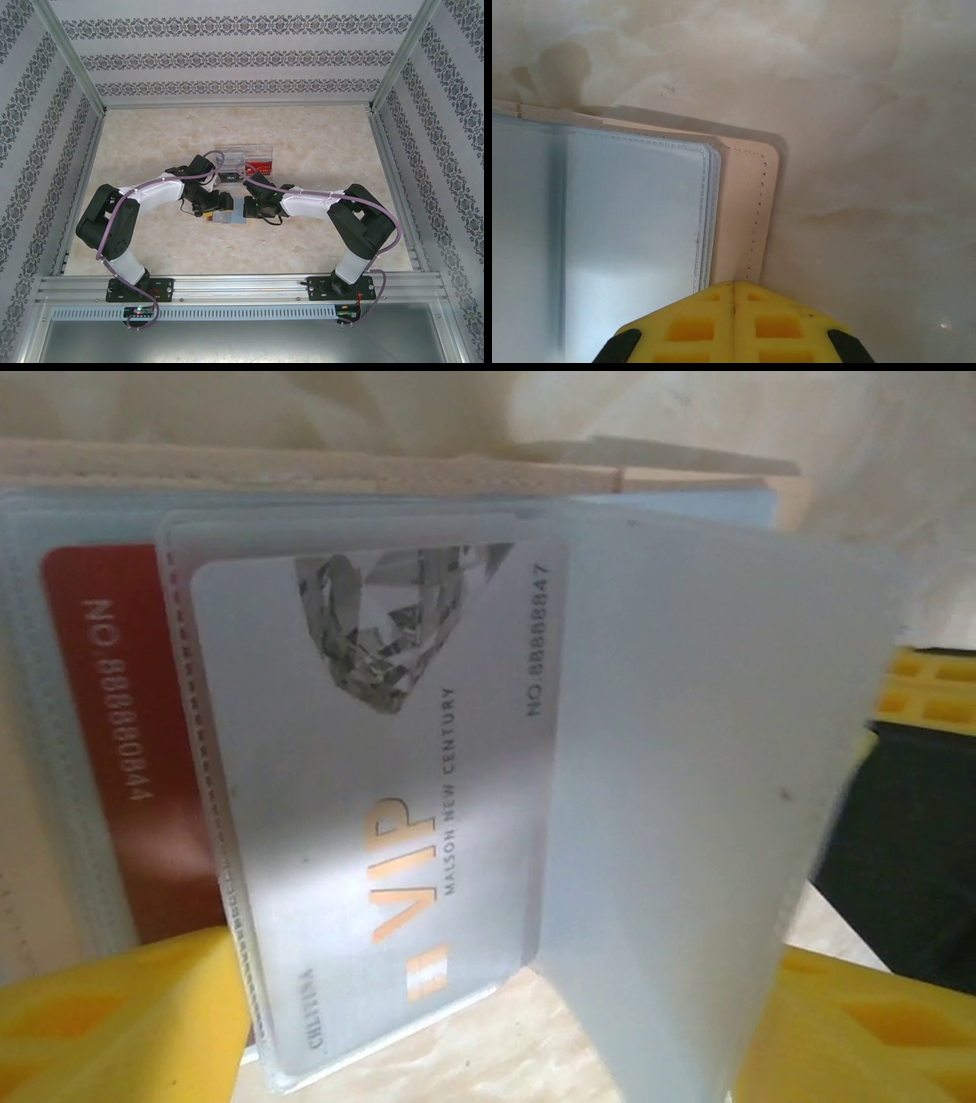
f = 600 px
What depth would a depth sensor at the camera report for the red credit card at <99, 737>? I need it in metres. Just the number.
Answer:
0.078
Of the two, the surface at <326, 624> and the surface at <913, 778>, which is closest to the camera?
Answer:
surface at <326, 624>
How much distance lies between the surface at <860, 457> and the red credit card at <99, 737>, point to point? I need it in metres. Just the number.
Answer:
0.166
